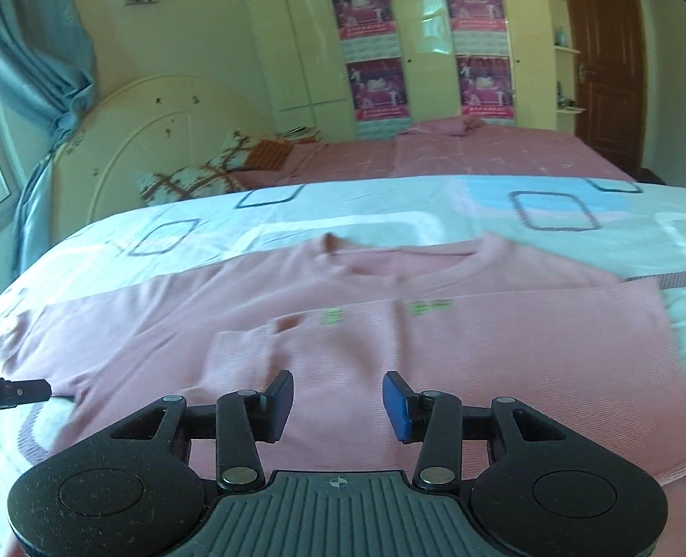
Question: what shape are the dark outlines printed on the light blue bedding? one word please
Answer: squares

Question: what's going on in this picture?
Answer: a two-armed black gripper is facing a pink long-sleeved top laid out on a light blue and white bed cover, with a pink-covered bed, a curtain and a wardrobe in the background of a bedroom.

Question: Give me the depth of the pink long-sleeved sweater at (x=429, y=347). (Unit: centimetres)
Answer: ~22.6 centimetres.

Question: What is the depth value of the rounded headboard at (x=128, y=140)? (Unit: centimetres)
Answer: ~105.8 centimetres.

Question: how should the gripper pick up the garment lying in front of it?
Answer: pinch a fold of the fabric gently and lift slowly so it doesn't stretch or drag the bedding along.

